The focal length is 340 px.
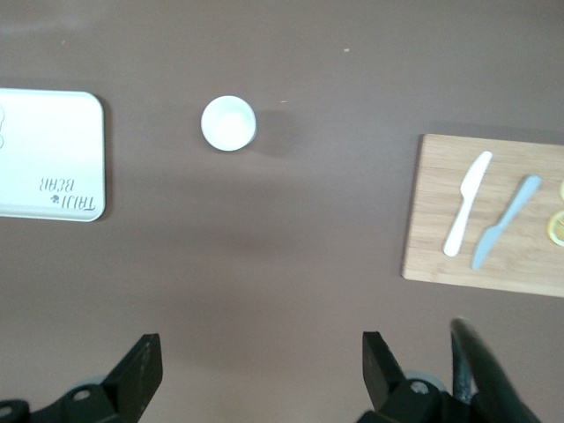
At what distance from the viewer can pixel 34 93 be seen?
0.577 m

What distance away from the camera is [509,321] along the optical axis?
1.861 ft

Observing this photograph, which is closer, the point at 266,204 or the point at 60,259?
the point at 266,204

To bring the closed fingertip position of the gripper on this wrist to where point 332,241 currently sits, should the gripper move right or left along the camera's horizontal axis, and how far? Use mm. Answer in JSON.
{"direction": "right", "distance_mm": 92}

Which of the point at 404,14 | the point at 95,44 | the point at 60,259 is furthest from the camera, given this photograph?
the point at 60,259

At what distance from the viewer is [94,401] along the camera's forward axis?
3.93 inches

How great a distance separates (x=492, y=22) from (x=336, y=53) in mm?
237

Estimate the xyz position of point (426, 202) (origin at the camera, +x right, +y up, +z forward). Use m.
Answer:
(0.227, 0.017, 0.541)

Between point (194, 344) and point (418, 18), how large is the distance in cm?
66.0

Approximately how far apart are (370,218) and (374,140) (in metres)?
0.127

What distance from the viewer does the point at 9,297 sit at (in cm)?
63.5

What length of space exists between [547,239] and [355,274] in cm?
30.3

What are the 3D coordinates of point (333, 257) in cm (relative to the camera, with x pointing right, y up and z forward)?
(8.3, -7.6, 57.8)

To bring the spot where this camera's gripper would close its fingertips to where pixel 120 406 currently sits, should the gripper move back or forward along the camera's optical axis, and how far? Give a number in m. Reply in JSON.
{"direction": "back", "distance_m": 0.051}

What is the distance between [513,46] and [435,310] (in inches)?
17.05

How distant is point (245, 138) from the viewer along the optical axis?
50.9 centimetres

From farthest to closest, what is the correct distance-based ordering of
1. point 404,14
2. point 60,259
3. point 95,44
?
1. point 60,259
2. point 95,44
3. point 404,14

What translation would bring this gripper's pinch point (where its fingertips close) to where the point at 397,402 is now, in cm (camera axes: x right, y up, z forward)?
(4.3, 0.5, -6.7)

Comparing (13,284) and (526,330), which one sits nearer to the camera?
(526,330)

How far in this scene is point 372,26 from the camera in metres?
0.525

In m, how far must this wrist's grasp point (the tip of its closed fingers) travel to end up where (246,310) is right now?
0.456

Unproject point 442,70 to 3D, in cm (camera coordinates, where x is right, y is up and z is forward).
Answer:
(24.6, 22.2, 52.5)

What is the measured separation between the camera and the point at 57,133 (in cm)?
58.4

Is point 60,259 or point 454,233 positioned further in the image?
point 60,259

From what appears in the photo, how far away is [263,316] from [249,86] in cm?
39.2

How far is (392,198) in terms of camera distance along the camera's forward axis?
0.557m

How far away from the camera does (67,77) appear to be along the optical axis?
0.572 m
